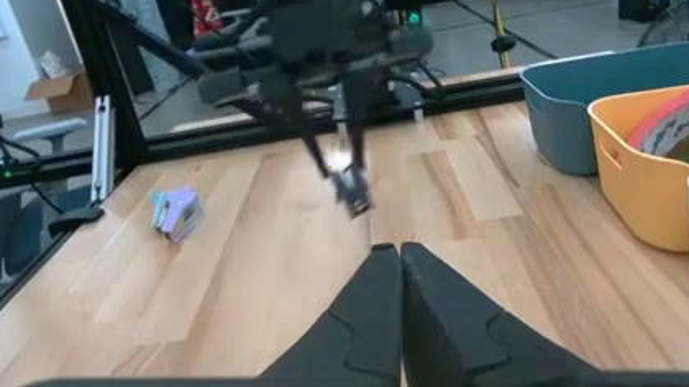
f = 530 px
Input: I need to know: is pixel column 660, row 353 over 20 cm from the camera?
A. No
B. Yes
Output: B
Input: Find the distance between pixel column 576, row 307 and the camera.
A. 34.4 cm
B. 140.5 cm
C. 283.7 cm
D. 69.6 cm
Output: A
Input: Find the depth of pixel column 424, row 213.
A. 72.3 cm
B. 49.5 cm
Output: B
Input: Let me know the depth of pixel column 210, row 77.
A. 101.4 cm
B. 162.4 cm
C. 63.3 cm
D. 39.5 cm
Output: D
Input: Pixel column 266, row 351 is how far from the camera?
A. 36.4 cm
B. 79.1 cm
C. 171.7 cm
D. 372.8 cm
Output: A
Input: what is distance of pixel column 560, row 305 to the camera
A. 17.8 cm
B. 68.3 cm
C. 34.9 cm
Output: C
